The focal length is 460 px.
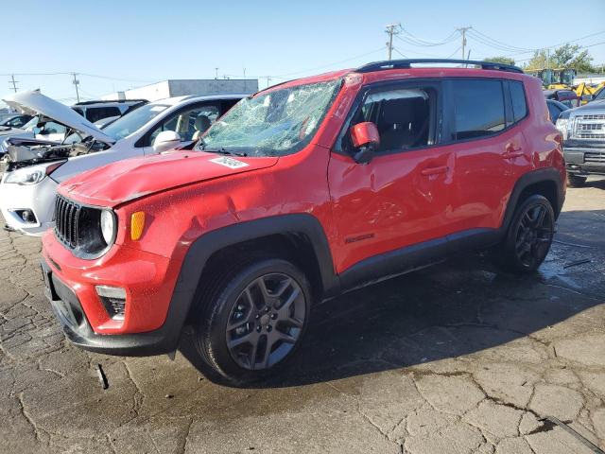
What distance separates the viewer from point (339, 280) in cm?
303

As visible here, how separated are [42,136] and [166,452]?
9147 millimetres

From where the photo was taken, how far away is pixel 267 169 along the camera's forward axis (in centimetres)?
272

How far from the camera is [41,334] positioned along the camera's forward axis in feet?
11.8

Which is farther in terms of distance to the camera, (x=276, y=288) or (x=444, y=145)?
(x=444, y=145)

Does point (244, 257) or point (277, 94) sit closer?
point (244, 257)

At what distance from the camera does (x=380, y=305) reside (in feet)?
12.8

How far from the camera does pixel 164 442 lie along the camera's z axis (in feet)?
7.73

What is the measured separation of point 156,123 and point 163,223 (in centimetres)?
382

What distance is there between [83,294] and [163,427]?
0.82m

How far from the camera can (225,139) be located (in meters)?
3.60

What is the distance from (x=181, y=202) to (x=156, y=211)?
137 mm

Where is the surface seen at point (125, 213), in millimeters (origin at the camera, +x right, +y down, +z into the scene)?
(-910, -70, 2371)

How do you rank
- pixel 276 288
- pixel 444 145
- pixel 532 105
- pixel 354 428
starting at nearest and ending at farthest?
pixel 354 428
pixel 276 288
pixel 444 145
pixel 532 105

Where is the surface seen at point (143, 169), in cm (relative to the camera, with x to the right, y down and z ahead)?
(-97, -35, 281)

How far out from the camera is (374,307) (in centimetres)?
386

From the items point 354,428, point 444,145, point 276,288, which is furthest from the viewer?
point 444,145

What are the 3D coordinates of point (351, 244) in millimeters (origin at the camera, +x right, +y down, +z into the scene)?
(319, 115, 3027)

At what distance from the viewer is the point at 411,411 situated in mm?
2521

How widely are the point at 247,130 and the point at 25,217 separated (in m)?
2.93

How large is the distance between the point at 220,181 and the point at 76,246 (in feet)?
3.02

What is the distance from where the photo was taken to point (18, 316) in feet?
12.9
